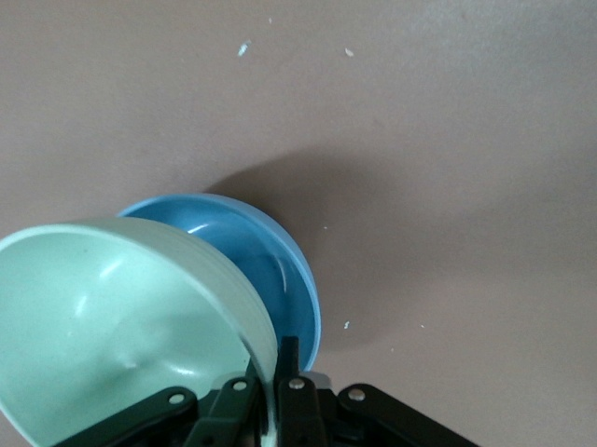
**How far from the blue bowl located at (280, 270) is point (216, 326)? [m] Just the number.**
0.055

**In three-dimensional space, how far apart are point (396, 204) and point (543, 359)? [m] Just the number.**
0.134

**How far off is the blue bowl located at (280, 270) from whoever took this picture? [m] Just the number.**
0.220

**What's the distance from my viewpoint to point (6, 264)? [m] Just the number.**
0.138

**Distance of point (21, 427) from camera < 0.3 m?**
Yes.

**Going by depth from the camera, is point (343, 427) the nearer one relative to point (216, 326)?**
Yes.

